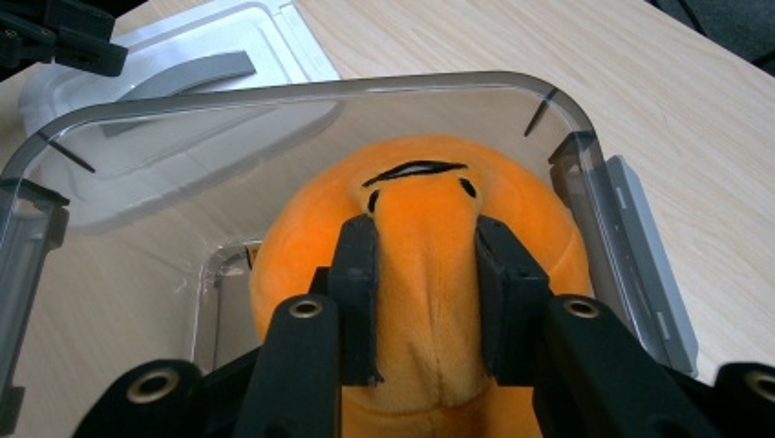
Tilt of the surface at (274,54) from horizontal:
1°
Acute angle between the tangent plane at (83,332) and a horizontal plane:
0°
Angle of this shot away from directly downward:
22°
